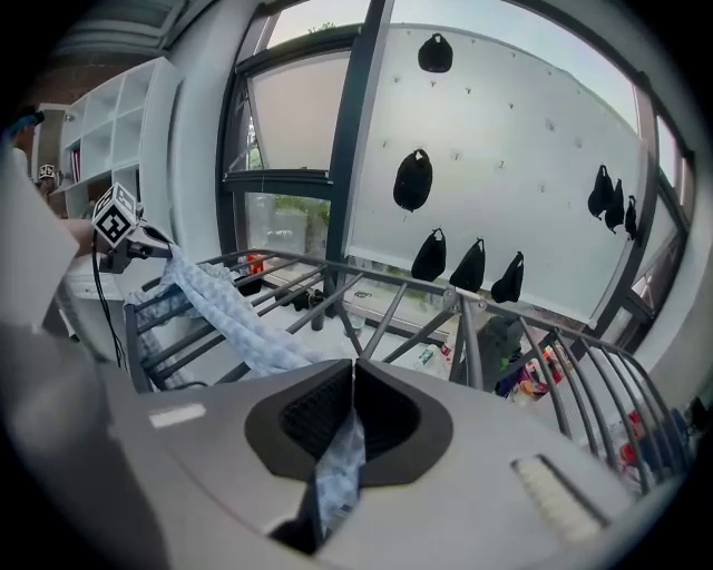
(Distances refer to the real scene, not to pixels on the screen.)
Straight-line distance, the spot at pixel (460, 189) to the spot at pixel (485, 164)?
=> Estimated: 15.4 cm.
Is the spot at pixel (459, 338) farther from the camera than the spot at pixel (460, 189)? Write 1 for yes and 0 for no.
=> 0
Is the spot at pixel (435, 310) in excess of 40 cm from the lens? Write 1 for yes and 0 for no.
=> 1
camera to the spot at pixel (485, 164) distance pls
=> It's 50.1 cm away.
